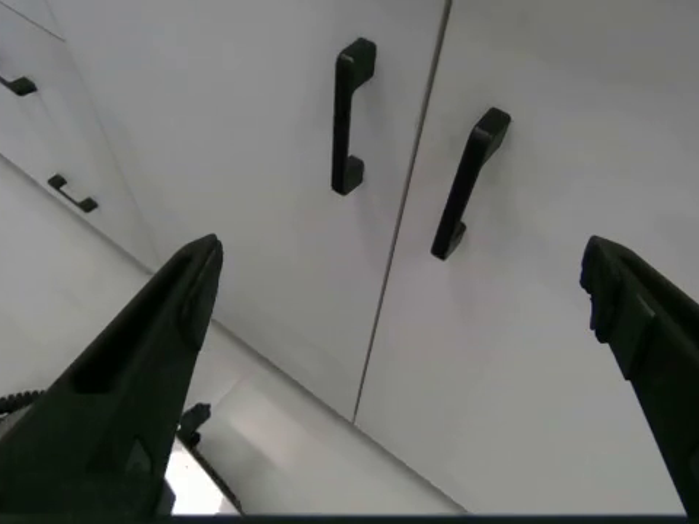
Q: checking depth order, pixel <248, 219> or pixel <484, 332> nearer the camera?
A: Pixel <484, 332>.
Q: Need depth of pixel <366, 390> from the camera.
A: 23.3 inches.
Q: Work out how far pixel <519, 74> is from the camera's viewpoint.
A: 8.1 inches.
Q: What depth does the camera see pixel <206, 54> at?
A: 13.8 inches.
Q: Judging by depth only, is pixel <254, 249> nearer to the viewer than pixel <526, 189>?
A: No.
